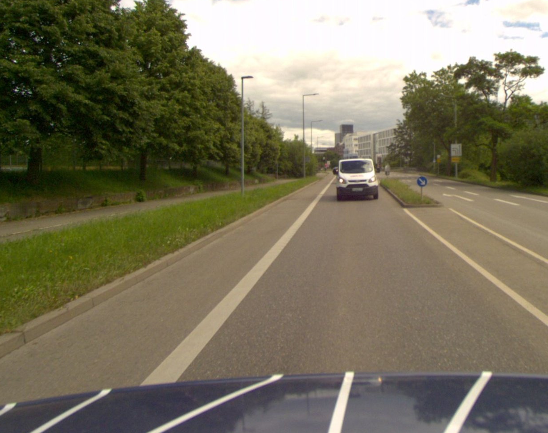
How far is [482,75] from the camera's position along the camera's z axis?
103 feet

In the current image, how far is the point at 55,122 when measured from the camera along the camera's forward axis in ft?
63.8

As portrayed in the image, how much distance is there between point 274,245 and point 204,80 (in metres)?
22.4

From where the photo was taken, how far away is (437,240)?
8.22m

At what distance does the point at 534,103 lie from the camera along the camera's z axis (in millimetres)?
30563

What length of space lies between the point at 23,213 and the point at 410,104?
4576cm

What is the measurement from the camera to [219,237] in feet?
33.5

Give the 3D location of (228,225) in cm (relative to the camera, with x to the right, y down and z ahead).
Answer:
(-111, 22, 1182)

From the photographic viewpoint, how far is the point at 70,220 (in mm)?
17560

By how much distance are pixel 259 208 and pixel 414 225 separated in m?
6.86

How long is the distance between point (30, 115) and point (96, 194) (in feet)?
23.2

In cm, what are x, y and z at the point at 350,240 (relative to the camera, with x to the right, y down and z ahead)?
(172, 52, 878)

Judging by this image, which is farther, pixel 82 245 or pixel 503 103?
pixel 503 103

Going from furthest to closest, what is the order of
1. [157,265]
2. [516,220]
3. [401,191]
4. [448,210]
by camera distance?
[401,191], [448,210], [516,220], [157,265]

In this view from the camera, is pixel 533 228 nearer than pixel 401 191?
Yes

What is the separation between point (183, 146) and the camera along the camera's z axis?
27000 mm

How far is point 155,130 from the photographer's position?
2562 cm

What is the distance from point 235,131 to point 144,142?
13780 mm

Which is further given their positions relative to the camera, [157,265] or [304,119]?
[304,119]

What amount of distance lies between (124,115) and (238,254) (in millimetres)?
12706

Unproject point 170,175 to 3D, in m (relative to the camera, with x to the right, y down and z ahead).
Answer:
(-7.83, -3.42, 34.38)

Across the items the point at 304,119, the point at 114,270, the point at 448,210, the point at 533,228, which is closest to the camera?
the point at 114,270

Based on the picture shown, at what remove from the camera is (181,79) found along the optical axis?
1033 inches
